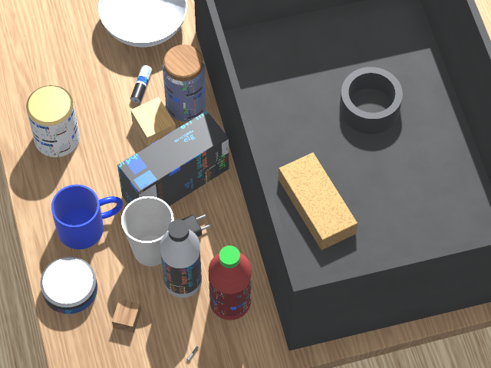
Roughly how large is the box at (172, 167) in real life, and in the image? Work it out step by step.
Real span ≈ 19.2 cm
Endpoints: (124, 197), (226, 135)
Apparent span = √((226 - 124)² + (197 - 135)²) = 119 px
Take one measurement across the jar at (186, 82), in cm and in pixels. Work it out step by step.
Real span ≈ 6.4 cm
Endpoints: (164, 84), (205, 81)
Apparent span = √((205 - 164)² + (84 - 81)²) = 41 px
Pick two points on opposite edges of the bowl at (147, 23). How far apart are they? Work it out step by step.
Real span ≈ 13.3 cm
Endpoints: (103, 23), (182, 23)
Apparent span = 182 - 103 = 79 px
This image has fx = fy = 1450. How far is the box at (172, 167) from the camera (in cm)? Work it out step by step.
Depth = focal length × real span / apparent span = 1450 × 19.2 / 119 = 233.9 cm
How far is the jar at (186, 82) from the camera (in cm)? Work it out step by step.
Depth = focal length × real span / apparent span = 1450 × 6.4 / 41 = 226.3 cm
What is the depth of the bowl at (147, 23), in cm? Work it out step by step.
Depth = focal length × real span / apparent span = 1450 × 13.3 / 79 = 244.1 cm
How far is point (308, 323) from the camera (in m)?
2.123
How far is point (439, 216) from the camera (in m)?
2.306
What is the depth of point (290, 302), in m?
2.064
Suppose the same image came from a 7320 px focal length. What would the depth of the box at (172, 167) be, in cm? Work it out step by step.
Depth = focal length × real span / apparent span = 7320 × 19.2 / 119 = 1181.0 cm
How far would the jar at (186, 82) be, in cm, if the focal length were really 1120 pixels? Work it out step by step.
Depth = focal length × real span / apparent span = 1120 × 6.4 / 41 = 174.8 cm
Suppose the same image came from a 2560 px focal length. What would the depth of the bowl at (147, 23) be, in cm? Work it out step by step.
Depth = focal length × real span / apparent span = 2560 × 13.3 / 79 = 431.0 cm
